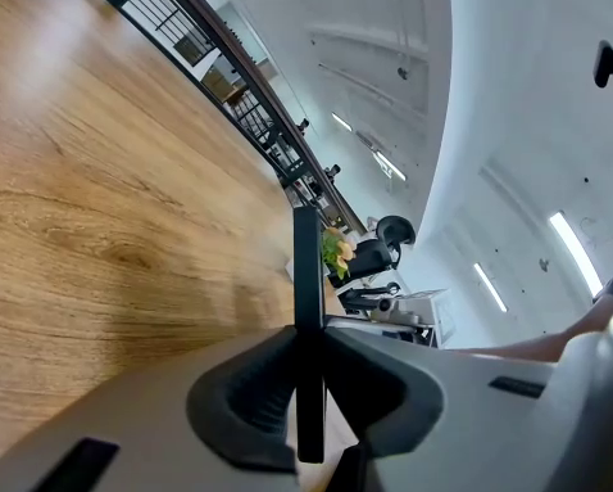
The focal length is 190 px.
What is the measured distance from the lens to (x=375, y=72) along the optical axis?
3083 millimetres

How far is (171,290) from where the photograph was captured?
0.145 m

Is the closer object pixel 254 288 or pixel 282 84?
pixel 254 288

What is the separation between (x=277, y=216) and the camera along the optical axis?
0.559 meters

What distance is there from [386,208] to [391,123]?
229.1cm

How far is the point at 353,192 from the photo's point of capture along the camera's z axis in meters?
5.569

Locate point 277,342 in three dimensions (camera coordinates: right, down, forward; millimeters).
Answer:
(-14, 48, 91)

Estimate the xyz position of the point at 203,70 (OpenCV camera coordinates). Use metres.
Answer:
(-2.333, -3.924, 3.065)

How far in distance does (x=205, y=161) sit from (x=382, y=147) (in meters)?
5.933

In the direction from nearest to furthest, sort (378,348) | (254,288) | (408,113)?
(378,348) → (254,288) → (408,113)

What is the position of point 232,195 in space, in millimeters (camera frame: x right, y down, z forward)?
(-145, -98, 358)

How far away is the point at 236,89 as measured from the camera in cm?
424.6

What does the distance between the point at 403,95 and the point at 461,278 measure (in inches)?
182.52

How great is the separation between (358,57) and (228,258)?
16.756ft

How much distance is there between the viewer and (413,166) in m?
4.304

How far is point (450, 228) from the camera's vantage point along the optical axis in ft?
14.697

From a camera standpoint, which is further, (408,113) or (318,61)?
(318,61)

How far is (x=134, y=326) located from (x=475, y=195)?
447.4cm

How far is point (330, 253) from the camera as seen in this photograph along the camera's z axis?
366mm

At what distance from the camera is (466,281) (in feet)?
14.081

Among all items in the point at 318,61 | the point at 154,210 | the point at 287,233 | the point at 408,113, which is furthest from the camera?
the point at 318,61

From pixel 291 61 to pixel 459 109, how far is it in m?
5.244

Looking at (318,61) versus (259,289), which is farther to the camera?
(318,61)
